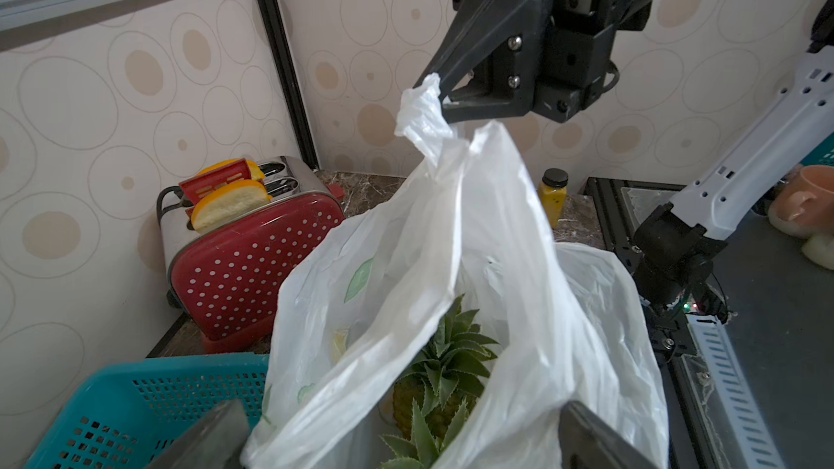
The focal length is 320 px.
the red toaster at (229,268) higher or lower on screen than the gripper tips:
higher
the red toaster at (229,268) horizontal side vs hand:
left
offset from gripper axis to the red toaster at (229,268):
left 22.5 cm and down 13.8 cm
